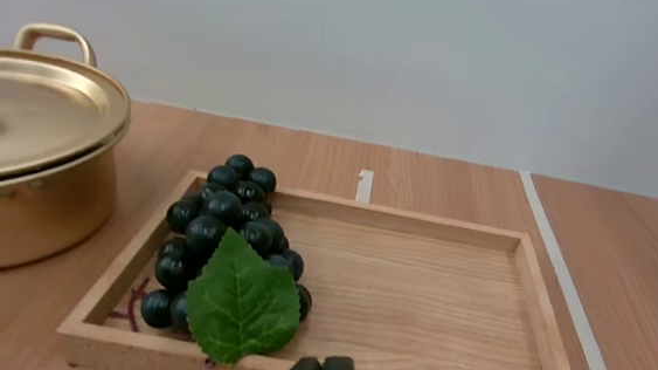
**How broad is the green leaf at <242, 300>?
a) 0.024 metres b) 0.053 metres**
b

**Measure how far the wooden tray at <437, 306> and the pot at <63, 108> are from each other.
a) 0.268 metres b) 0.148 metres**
a

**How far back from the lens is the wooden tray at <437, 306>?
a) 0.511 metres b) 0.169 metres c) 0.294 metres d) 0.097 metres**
c

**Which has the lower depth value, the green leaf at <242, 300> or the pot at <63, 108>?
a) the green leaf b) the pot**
a

